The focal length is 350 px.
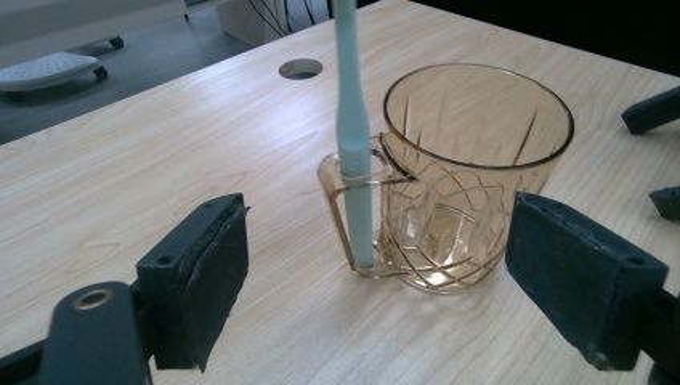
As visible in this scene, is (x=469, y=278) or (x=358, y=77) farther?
(x=469, y=278)

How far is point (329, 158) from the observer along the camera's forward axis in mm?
151

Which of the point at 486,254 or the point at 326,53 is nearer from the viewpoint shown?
the point at 486,254

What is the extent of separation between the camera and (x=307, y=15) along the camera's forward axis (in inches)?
69.96

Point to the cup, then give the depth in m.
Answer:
(461,175), 0.127 m

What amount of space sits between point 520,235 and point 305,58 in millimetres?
367

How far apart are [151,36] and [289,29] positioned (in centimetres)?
88.6

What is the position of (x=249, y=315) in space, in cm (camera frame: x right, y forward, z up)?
(-4.9, 19.1, -6.8)

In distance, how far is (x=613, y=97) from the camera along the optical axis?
0.32m

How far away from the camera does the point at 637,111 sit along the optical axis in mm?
272

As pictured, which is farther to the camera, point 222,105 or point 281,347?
point 222,105

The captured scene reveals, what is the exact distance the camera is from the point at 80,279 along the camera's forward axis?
210mm

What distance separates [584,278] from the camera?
0.07 m

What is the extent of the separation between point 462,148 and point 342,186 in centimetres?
9.1

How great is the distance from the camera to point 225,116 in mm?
328

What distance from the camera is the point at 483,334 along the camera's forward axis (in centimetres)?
17.8

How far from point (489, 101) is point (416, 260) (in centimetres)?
9.0

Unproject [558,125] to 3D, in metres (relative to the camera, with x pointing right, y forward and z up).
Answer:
(0.092, 0.143, 0.027)
